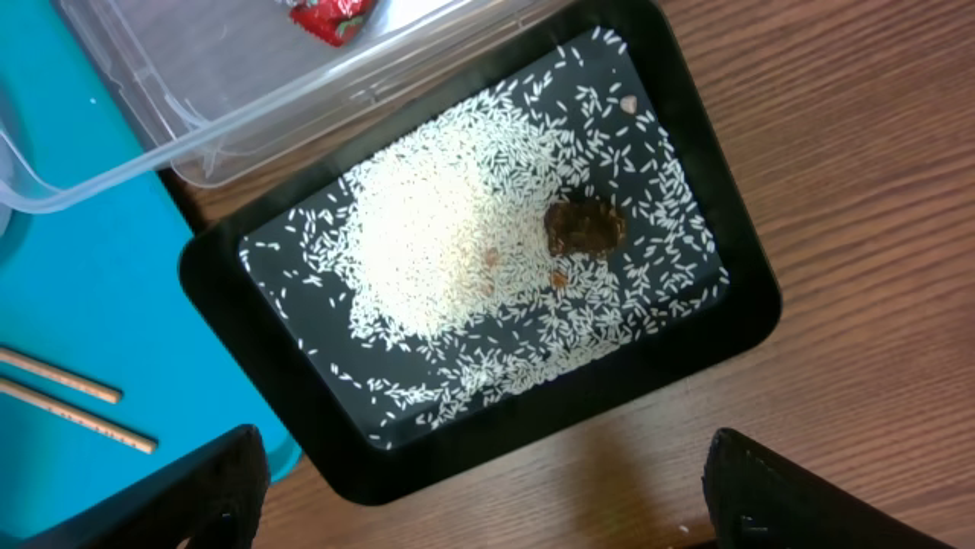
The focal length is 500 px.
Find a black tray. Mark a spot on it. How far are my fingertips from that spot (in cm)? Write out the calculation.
Where the fingertips would meet: at (482, 454), depth ≈ 9.5 cm
Black tray: at (374, 473), depth ≈ 31.8 cm
Ahead = object depth - fingertip depth = 31.8 - 9.5 = 22.3 cm
Right of the fingertips ≈ -7.0 cm
Down from the fingertips ≈ 9.5 cm
Total distance = √(ahead² + right² + down²) = √(22.3² + (-7.0)² + 9.5²) = 25.2 cm
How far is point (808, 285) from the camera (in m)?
0.28
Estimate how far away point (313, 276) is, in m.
0.29
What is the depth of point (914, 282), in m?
0.27
